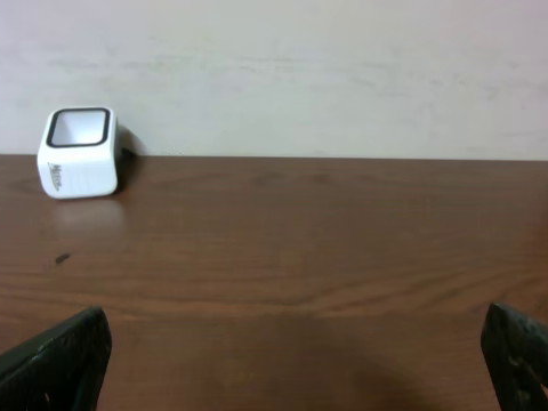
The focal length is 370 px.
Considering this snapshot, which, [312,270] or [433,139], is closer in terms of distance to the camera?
[312,270]

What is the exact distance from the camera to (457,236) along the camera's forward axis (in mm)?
424

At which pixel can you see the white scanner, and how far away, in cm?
[79, 154], 46.2 cm

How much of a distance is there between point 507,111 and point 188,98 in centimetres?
50.9

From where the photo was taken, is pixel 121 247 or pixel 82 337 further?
pixel 121 247

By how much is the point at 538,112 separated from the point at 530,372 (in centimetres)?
66.1

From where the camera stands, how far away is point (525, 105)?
57.8 cm

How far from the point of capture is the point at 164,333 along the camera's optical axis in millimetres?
302

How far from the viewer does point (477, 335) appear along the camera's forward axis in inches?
11.82

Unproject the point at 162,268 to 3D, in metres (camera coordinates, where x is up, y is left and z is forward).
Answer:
(-0.062, 0.109, 0.369)

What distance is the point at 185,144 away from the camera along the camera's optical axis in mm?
604

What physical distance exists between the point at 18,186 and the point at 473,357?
1.872ft

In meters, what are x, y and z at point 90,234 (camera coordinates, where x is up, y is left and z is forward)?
(-0.032, 0.202, 0.418)

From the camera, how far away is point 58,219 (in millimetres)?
443

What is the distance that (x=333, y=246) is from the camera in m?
0.41

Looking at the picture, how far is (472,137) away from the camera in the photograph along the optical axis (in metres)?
0.60

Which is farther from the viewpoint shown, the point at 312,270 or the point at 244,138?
the point at 244,138

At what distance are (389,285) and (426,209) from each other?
0.17 metres
